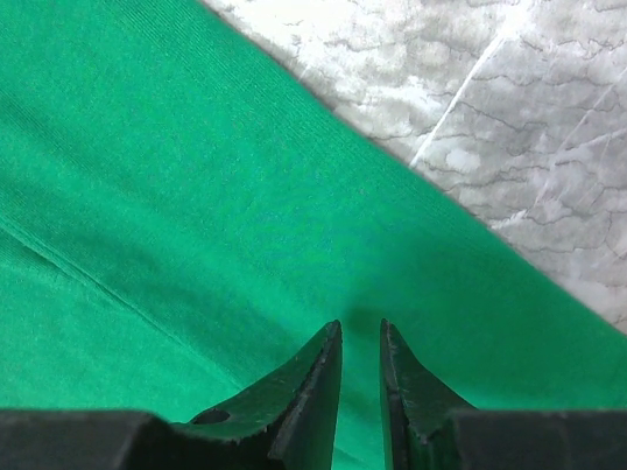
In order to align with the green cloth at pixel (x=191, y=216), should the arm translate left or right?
left
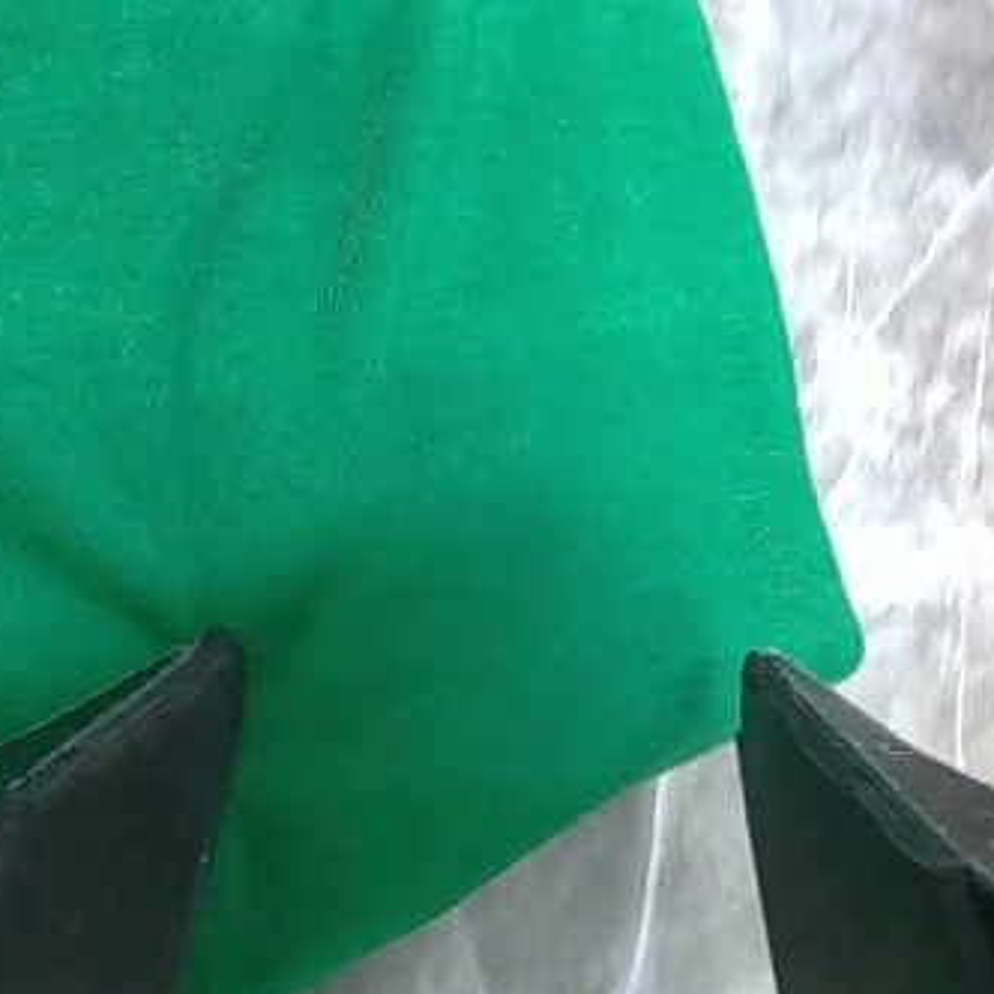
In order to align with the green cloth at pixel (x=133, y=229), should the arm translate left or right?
left
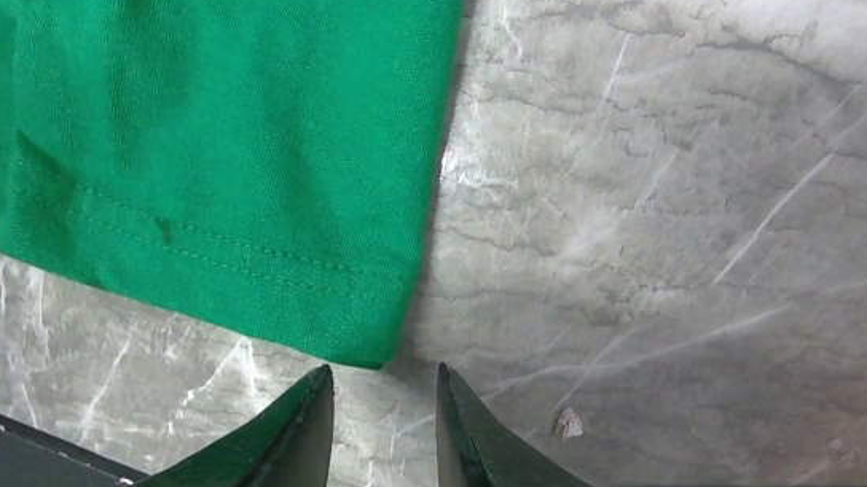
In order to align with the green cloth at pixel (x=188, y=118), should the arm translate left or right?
left
